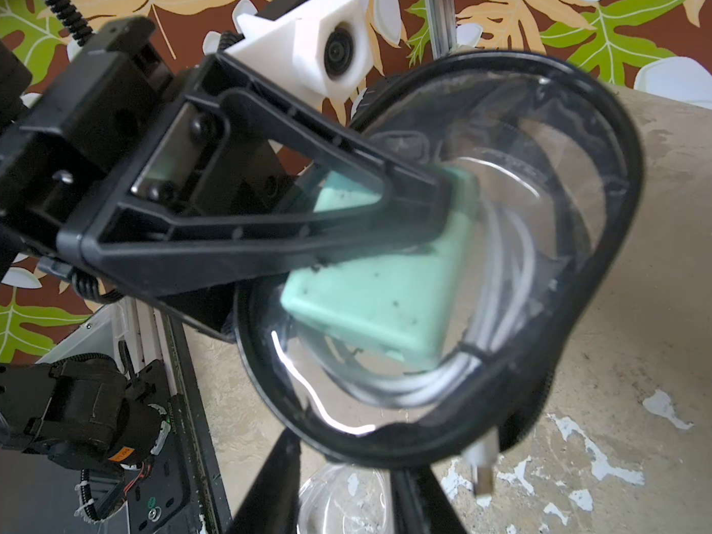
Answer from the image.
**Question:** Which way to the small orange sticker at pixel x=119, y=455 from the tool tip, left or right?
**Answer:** Confirmed: left.

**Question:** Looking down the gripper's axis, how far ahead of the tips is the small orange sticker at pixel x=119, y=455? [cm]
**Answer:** Still 18.4 centimetres.

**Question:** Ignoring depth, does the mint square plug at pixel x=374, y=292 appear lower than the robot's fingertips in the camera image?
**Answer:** No.

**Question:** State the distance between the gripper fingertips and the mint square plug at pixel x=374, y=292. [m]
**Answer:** Something like 0.046 metres.

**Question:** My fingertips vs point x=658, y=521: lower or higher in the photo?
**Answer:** In the photo, the fingertips appear higher than point x=658, y=521.

